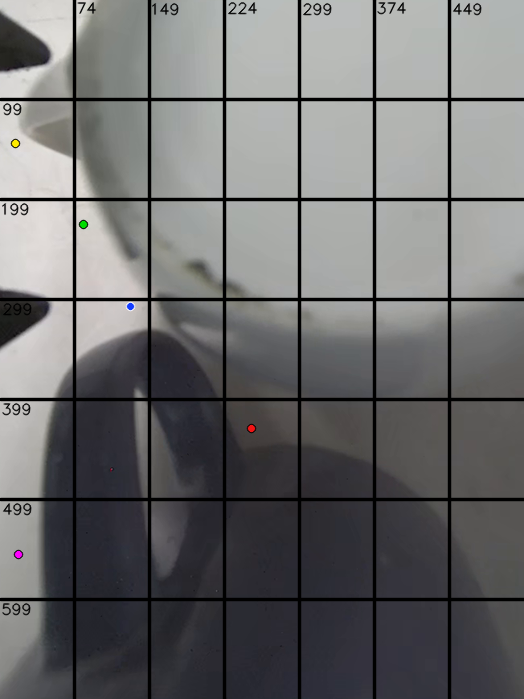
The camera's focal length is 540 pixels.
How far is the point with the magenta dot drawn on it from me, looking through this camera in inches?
6.6 in.

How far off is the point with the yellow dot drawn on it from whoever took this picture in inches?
6.3 in.

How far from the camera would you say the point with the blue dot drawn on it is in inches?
6.2 in.

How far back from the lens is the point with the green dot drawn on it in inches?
6.2 in.

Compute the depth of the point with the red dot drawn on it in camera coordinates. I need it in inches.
6.1 in.

